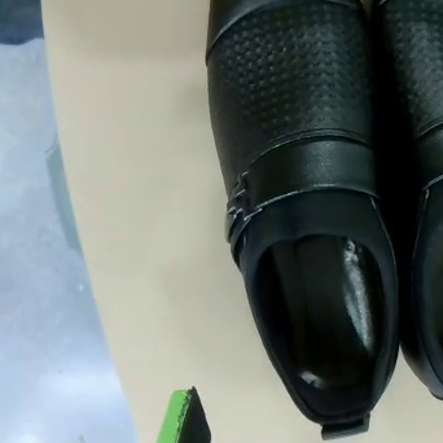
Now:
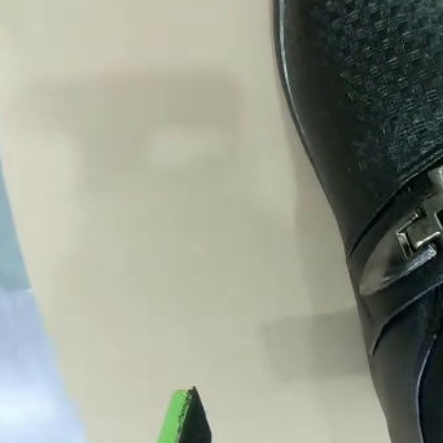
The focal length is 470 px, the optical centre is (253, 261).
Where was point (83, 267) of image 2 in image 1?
[109, 221]
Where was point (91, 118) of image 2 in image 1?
[114, 136]
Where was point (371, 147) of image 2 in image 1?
[233, 155]
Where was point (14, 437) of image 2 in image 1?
[90, 400]
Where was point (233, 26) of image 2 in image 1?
[190, 83]
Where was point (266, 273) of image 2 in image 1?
[214, 231]
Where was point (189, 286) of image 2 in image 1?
[169, 237]
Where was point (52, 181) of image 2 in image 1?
[93, 171]
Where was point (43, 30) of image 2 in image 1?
[87, 85]
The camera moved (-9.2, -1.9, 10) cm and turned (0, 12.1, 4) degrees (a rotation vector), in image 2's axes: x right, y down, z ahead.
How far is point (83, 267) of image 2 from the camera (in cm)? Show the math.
Match in image 1: (109, 221)
Lens distortion: too large to triangulate
Depth ~ 17.2 cm
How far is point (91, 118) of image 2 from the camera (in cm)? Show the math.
Match in image 1: (114, 136)
Lens distortion: too large to triangulate
Depth ~ 15.4 cm
